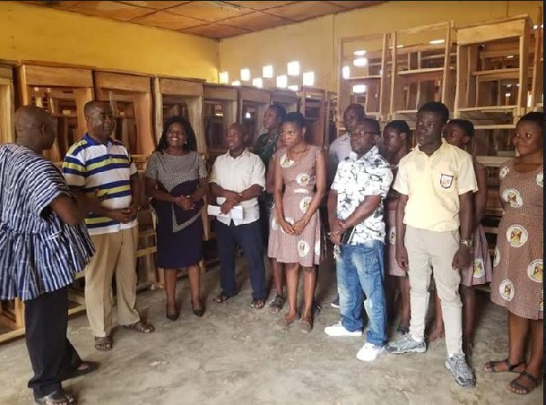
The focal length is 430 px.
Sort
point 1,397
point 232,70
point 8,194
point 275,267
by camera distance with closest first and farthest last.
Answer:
point 8,194
point 1,397
point 275,267
point 232,70

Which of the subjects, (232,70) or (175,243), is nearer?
(175,243)

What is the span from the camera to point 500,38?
10.8ft

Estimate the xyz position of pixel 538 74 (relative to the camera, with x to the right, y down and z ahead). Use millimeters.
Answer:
(2120, -1026, 3438)

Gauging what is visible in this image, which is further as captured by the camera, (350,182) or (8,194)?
(350,182)

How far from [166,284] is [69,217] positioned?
57.2 inches

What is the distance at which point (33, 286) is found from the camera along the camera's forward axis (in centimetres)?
207

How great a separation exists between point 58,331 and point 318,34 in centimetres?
727

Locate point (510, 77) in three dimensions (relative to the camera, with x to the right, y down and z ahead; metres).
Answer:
(2.10, -1.10, 3.80)

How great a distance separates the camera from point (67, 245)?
2.17 meters

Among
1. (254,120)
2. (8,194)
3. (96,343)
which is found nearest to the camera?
(8,194)

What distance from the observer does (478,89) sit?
13.3ft

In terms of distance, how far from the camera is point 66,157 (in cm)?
266

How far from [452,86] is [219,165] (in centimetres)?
218

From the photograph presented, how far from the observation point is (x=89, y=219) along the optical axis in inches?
108

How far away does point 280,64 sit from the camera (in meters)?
8.75

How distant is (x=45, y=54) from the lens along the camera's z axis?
7379 millimetres

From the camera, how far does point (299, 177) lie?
2.98 metres

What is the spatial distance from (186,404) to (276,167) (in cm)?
165

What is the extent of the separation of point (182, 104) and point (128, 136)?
2.72 feet

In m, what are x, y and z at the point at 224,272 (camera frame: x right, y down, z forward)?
(-0.42, 0.60, 3.71)

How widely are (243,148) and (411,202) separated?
145 centimetres

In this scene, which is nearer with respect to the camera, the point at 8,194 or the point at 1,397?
the point at 8,194
